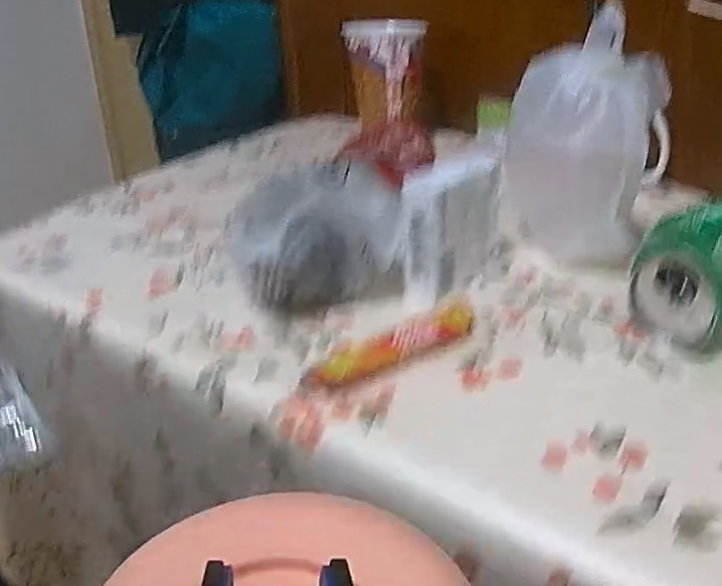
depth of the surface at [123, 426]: 36 cm
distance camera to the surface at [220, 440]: 29 cm
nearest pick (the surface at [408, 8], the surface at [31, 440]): The surface at [31, 440]
